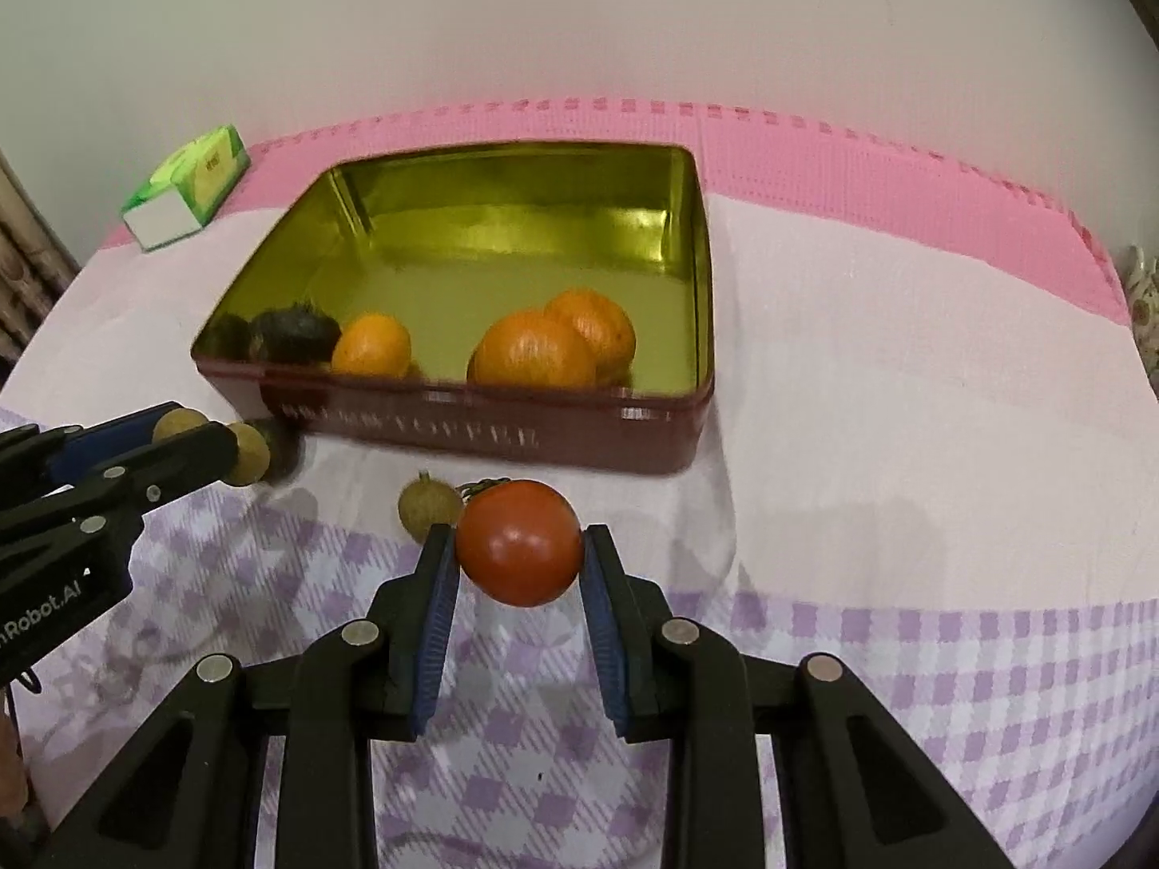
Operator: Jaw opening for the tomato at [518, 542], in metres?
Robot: approx. 0.030 m
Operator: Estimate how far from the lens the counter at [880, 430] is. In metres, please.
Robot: approx. 0.176 m
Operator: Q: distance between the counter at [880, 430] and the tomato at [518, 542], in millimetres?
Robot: approx. 179 mm
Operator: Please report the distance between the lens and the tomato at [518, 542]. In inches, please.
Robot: approx. 4.2 in
